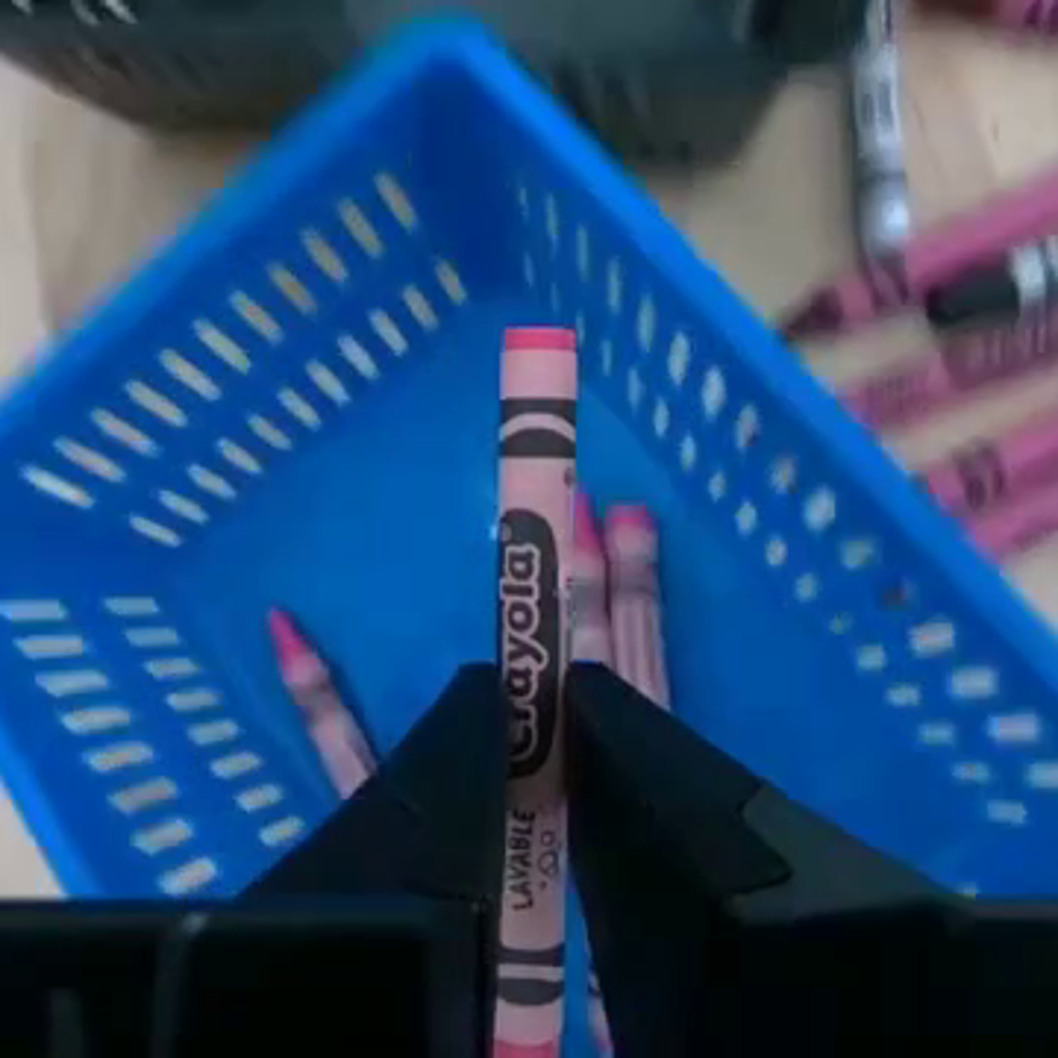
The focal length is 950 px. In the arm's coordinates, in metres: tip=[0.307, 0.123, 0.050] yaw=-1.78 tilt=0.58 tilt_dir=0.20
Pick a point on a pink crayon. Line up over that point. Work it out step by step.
Pink crayon: at (530, 559)
Spot straight below the gripper: (602, 699)
Gap right in the picture ≈ 0.000 m
Gap up in the picture ≈ 0.015 m
Picture right, in the arm's axes = (cos(yaw), sin(yaw)) = (cos(-1.78), sin(-1.78)) = (-0.208, -0.978)
Picture up, in the arm's axes = (-sin(yaw), cos(yaw)) = (0.978, -0.208)
Move = gap right * picture right + gap up * picture up = 0.000 * (-0.208, -0.978) + 0.015 * (0.978, -0.208) = (0.015, -0.003) m
New position = tip + move = (0.307, 0.123) + (0.015, -0.003) = (0.322, 0.120) m
Length of the move = sqrt(0.015^2 + (-0.003)^2) = 0.015 m
Lined up to begin with (within 0.02 m)? 0.015 < 0.02, so yes
